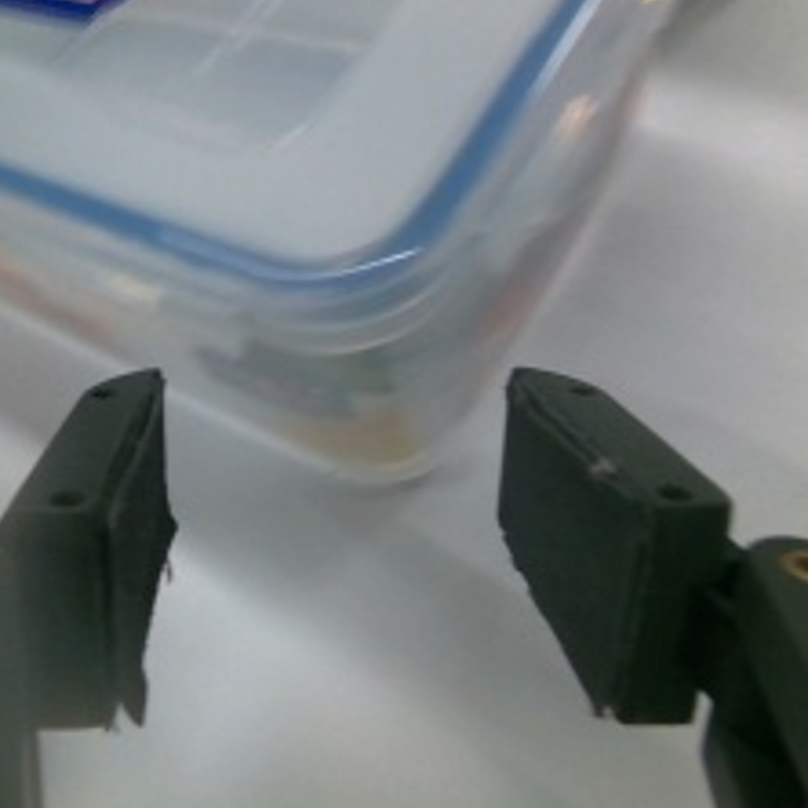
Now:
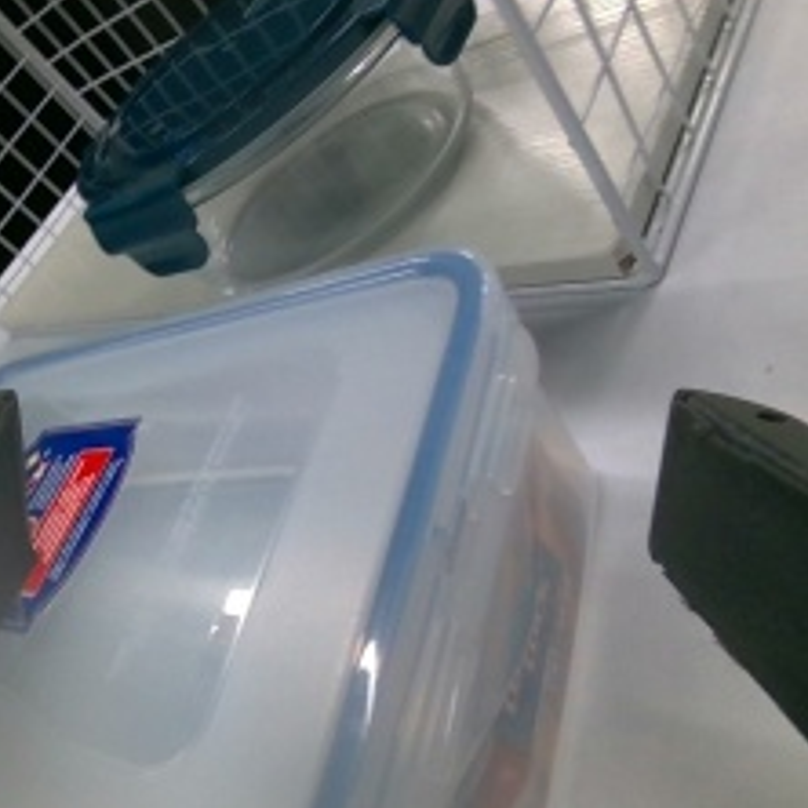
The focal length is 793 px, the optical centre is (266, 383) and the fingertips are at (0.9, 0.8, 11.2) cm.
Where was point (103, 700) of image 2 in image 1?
[188, 90]
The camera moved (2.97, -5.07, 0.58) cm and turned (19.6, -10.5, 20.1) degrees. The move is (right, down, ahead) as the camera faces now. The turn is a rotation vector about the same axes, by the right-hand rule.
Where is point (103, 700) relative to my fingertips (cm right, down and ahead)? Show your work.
Match in image 1: (188, 90)
Lens distortion: small
Corrected for the turn = (188, 90) rotated by (-19.6, 10.5, -20.1) degrees = (289, 387)
Shift in y = 387 - 700 = -313 px
Pixels from centre = 387 - 383 = 4 px
Depth = (focal length * move down - pixels from centre * move ahead) / shift = (793 * (-5.07) - 4 * 0.58) / (-313) = (-4020.51 - 2.32) / (-313) = -4022.83 / (-313) = 12.9 cm
Right of the camera = (x - centre x) * depth / focal length = (103 - 266) * 12.9 / 793 = -2.7 cm
Down from the camera = (y - centre y) * depth / focal length = (700 - 383) * 12.9 / 793 = 5.2 cm
From the fingertips = (right, down, depth) - fingertips = (-2.7, 5.2, 12.9) - (0.9, 0.8, 11.2) = (-3.6, 4.4, 1.7) cm
Is that point where the fingertips would close? no
